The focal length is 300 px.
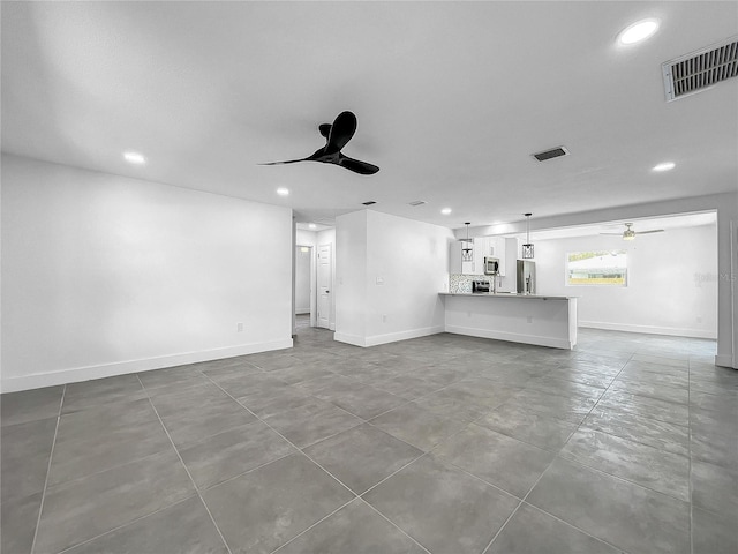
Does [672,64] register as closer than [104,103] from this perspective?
Yes

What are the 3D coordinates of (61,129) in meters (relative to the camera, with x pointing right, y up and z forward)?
(-2.92, 1.40, 2.82)

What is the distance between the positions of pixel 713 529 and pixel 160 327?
5.60m

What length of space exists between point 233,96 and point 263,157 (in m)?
1.11

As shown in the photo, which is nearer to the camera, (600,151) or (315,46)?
(315,46)

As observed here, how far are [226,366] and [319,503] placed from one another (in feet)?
10.9

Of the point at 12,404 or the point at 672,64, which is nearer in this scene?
the point at 672,64

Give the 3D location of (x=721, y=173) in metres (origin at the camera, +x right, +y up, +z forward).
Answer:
(4.56, 1.34, 3.84)

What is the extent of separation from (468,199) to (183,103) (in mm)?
4226

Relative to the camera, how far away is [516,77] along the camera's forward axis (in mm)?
2057

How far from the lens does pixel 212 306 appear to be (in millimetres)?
4824

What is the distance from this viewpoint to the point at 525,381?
382 centimetres

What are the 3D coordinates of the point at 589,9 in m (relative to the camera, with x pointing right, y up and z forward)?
(1.14, 1.38, 1.53)

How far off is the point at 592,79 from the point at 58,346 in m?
6.00

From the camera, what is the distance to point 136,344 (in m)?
4.14

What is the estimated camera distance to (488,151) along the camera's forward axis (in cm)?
326

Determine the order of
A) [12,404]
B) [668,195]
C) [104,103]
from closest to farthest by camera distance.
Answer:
[104,103] → [12,404] → [668,195]

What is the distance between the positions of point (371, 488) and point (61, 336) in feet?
14.0

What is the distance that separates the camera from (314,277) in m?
8.33

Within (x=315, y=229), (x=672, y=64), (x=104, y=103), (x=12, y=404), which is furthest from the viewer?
(x=315, y=229)

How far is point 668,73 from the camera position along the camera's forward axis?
6.46 feet

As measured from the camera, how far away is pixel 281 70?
2.00 meters

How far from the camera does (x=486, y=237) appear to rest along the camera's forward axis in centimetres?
784
